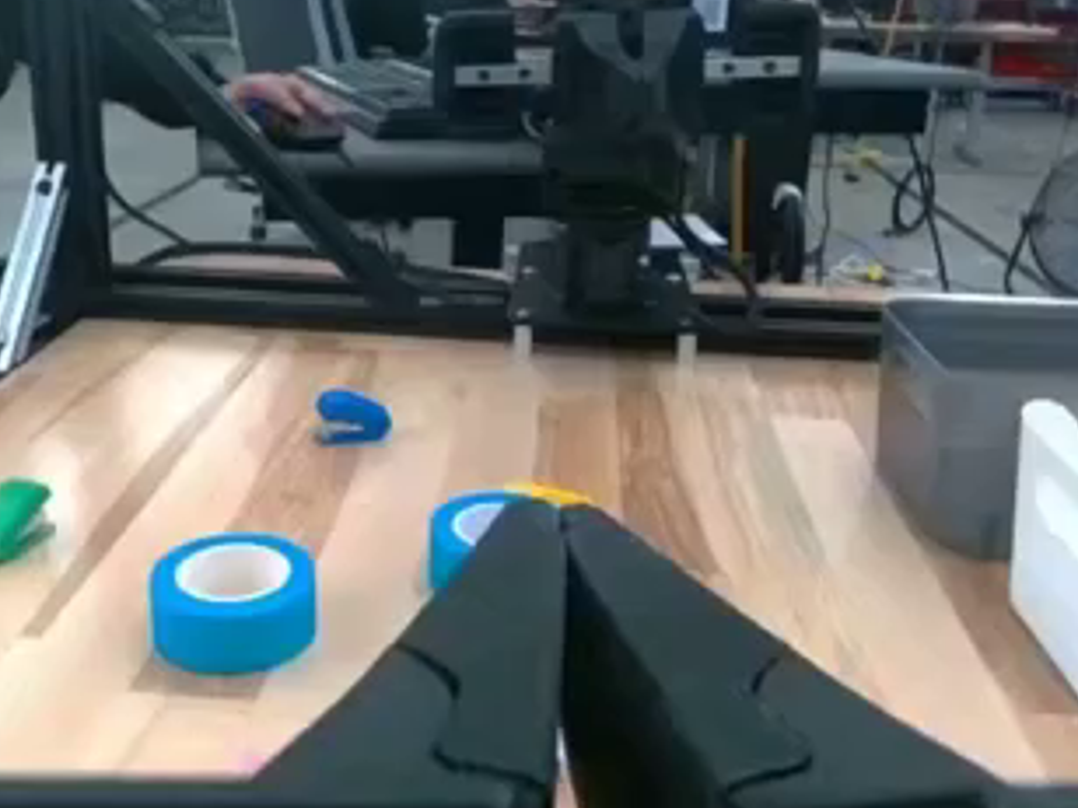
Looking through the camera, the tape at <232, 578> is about 17.1 inches away.
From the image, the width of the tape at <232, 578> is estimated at 2.3 inches.
